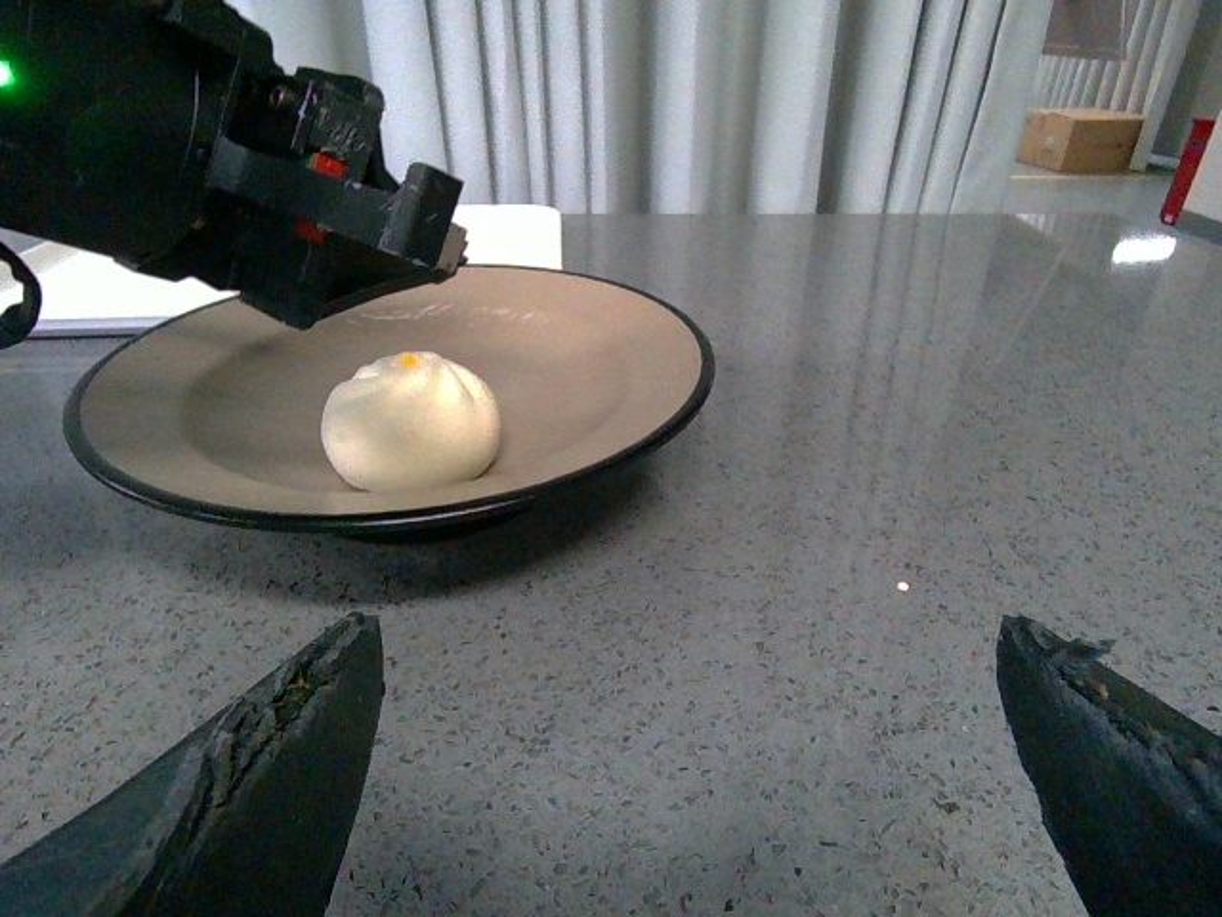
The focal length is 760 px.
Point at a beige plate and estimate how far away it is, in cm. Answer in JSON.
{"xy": [197, 419], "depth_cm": 27.7}
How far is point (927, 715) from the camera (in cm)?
19.6
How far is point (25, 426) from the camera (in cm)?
33.8
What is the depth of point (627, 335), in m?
0.324
